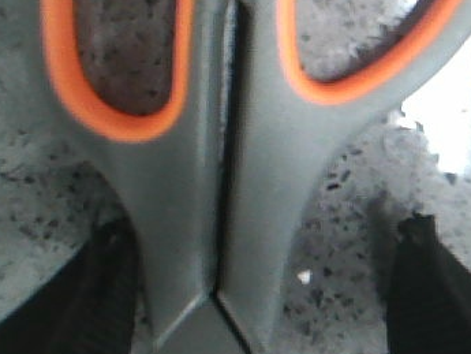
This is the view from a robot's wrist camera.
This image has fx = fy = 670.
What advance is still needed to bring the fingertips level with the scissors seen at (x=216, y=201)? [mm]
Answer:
About 9 millimeters, forward only.
